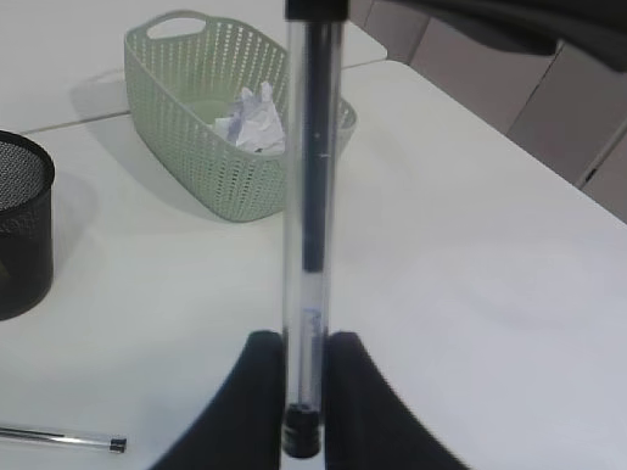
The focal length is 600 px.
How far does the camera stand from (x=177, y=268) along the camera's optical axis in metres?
0.482

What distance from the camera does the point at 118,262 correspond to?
0.470 metres

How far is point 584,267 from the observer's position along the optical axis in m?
0.631

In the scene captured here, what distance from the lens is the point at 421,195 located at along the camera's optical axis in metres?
0.643

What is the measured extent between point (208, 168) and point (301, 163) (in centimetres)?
41.8

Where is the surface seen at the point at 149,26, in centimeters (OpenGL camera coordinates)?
(-15.7, 19.9, -56.3)

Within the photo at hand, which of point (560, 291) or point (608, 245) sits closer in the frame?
point (560, 291)

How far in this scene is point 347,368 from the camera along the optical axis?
101 millimetres

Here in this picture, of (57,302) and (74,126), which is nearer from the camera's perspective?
(57,302)

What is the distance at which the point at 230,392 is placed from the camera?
93 mm

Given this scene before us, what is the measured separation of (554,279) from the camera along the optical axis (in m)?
0.603

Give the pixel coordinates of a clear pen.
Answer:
(307, 190)

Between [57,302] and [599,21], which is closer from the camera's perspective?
[599,21]

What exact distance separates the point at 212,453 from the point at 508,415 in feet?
1.441

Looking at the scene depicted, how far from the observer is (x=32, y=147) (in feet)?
1.283

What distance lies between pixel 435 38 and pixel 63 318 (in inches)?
70.43

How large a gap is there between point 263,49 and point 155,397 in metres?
0.378

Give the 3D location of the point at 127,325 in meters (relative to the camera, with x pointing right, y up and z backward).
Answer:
(-0.135, -0.066, -0.431)
